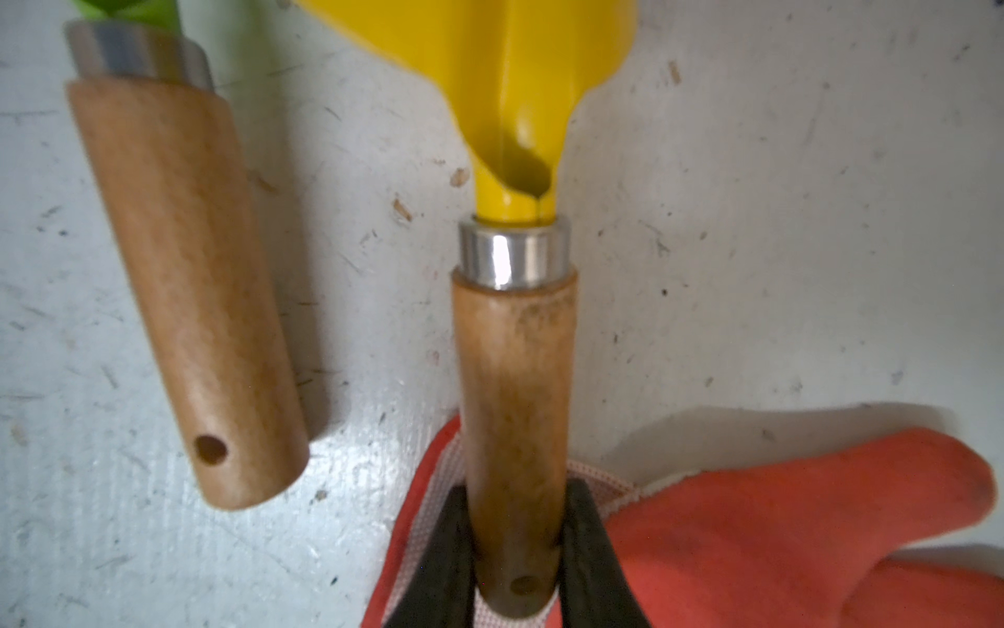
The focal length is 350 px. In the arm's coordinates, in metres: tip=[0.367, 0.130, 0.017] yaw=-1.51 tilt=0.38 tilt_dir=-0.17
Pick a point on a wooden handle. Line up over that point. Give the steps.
Wooden handle: pixel (158, 134)
Going straight down, the gripper lands at: (512, 507)
Error right in the image ~ -0.063 m
Error up in the image ~ 0.080 m
Image right, in the arm's axes = (cos(yaw), sin(yaw)) = (cos(-1.51), sin(-1.51)) = (0.061, -0.998)
Image up, in the arm's axes = (-sin(yaw), cos(yaw)) = (0.998, 0.061)
Move = error right * image right + error up * image up = -0.063 * (0.061, -0.998) + 0.080 * (0.998, 0.061) = (0.076, 0.068) m
Goal = tip + move = (0.367, 0.130) + (0.076, 0.068) = (0.443, 0.198) m
Distance to move = sqrt(0.076**2 + 0.068**2) = 0.102 m
Lined up before the move (within 0.02 m)? 0.102 >= 0.02, so no
